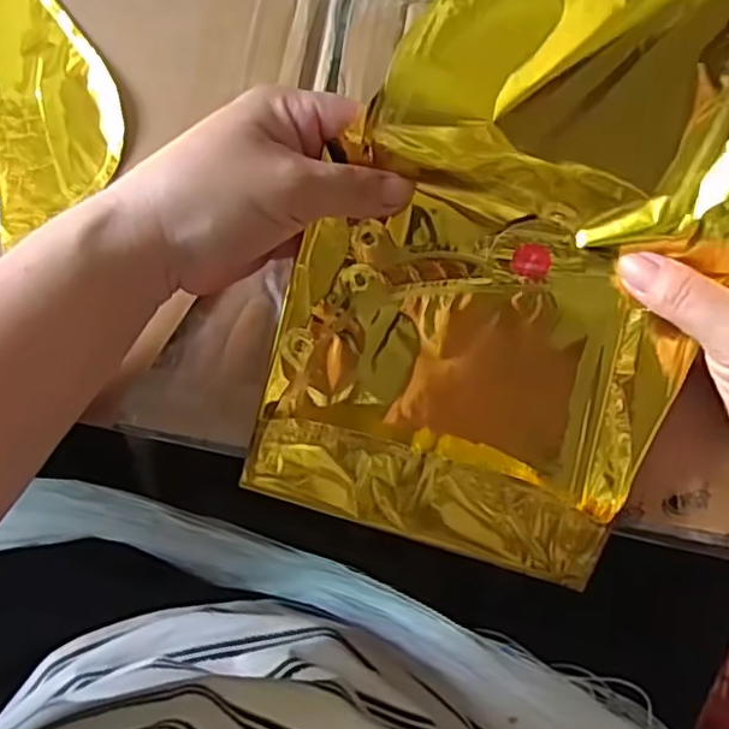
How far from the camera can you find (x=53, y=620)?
0.466 m

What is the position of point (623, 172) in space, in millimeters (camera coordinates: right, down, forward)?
(102, -77, 278)

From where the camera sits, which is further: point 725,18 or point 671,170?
point 671,170

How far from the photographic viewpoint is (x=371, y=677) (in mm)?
395

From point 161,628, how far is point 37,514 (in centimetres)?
13.0

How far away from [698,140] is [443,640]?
1.160 feet

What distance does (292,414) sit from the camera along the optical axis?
31.3 centimetres

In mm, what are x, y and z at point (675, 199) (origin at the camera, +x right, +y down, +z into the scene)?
(121, -65, 275)

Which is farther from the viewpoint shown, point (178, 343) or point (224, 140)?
point (178, 343)

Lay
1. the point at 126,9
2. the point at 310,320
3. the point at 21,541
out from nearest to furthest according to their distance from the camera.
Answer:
1. the point at 310,320
2. the point at 126,9
3. the point at 21,541

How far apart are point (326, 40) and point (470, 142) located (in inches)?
4.99

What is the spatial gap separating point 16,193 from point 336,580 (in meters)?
0.338

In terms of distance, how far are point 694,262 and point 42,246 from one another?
248mm

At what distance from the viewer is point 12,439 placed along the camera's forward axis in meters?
0.262

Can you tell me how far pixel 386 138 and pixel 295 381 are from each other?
110mm

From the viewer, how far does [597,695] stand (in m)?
0.492

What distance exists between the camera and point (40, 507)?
0.490m

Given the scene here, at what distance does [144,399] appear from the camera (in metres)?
0.327

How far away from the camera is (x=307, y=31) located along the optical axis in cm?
35.8

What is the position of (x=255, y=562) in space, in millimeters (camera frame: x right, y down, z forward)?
(-79, 139, 531)

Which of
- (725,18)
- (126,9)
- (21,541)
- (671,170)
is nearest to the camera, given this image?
(725,18)

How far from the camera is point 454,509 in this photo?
1.019 ft

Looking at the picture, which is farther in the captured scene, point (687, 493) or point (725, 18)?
point (687, 493)
